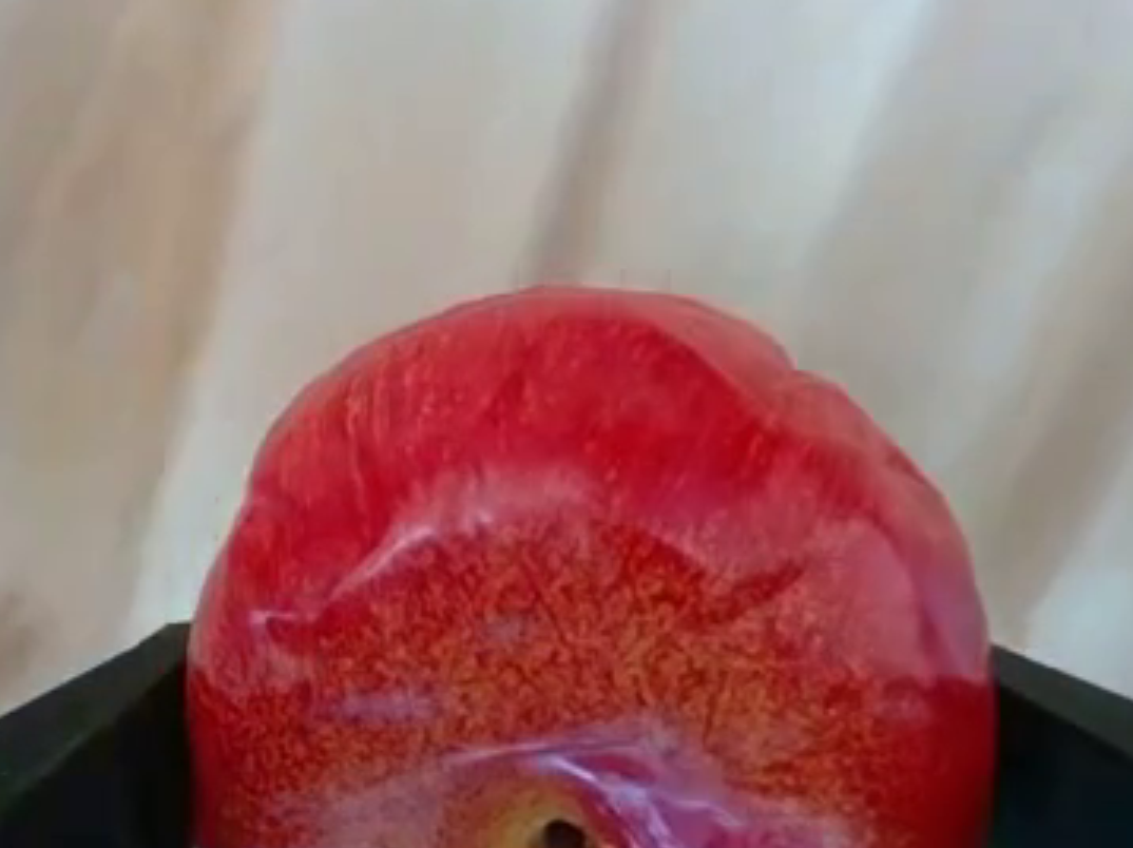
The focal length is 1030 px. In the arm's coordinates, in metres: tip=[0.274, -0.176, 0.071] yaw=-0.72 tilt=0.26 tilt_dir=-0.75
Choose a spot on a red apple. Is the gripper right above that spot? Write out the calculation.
Red apple: at (587, 675)
Where the gripper would land: (572, 672)
Offset right in the image ≈ -0.009 m
Offset up in the image ≈ 0.016 m
Image right, in the arm's axes = (cos(yaw), sin(yaw)) = (cos(-0.72), sin(-0.72)) = (0.752, -0.659)
Image up, in the arm's axes = (-sin(yaw), cos(yaw)) = (0.659, 0.752)
Move = offset right × image right + offset up × image up = -0.009 × (0.752, -0.659) + 0.016 × (0.659, 0.752) = (0.004, 0.018) m
New position = tip + move = (0.274, -0.176) + (0.004, 0.018) = (0.278, -0.158) m
Length of the move = √(0.004² + 0.018²) = 0.018 m
Lined up (within 0.02 m)? 0.018 < 0.02, so yes
